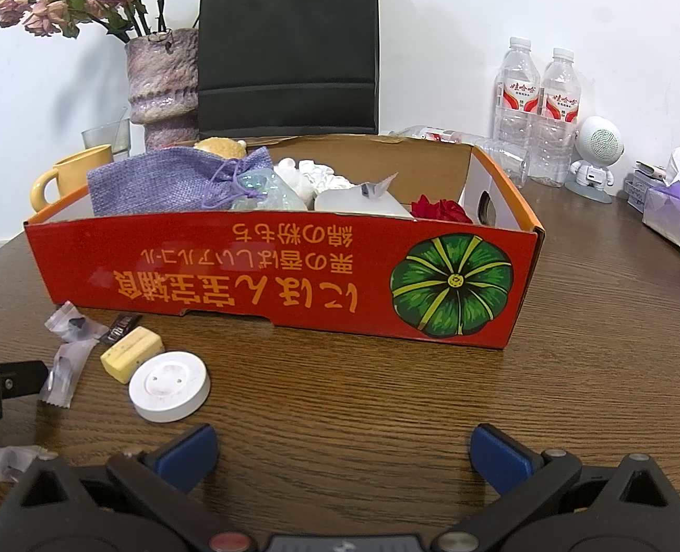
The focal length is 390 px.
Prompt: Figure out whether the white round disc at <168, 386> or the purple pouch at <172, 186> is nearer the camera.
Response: the white round disc

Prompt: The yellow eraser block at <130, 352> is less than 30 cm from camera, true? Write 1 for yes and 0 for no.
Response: 1

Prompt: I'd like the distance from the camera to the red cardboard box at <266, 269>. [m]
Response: 0.194 m

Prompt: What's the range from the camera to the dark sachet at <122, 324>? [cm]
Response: 21.1 cm

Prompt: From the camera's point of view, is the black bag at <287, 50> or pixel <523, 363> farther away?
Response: the black bag at <287, 50>

